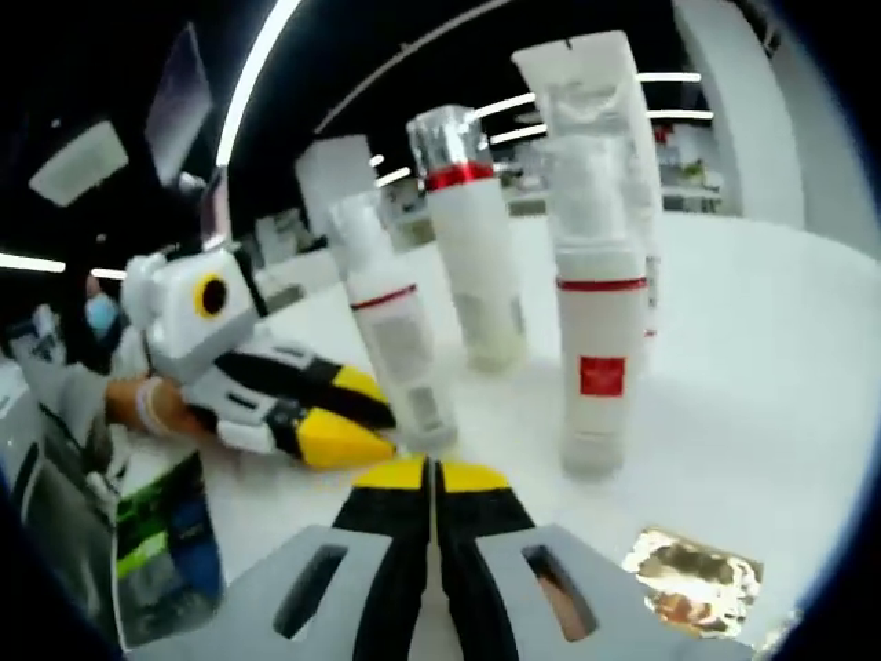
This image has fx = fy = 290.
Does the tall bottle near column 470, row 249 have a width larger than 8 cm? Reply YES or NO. NO
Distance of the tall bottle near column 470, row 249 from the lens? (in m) about 0.160 m
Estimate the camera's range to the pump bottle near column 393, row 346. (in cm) about 12.1 cm
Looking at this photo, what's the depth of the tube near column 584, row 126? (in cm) about 9.3 cm
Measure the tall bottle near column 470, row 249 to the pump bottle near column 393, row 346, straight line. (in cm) about 7.5 cm
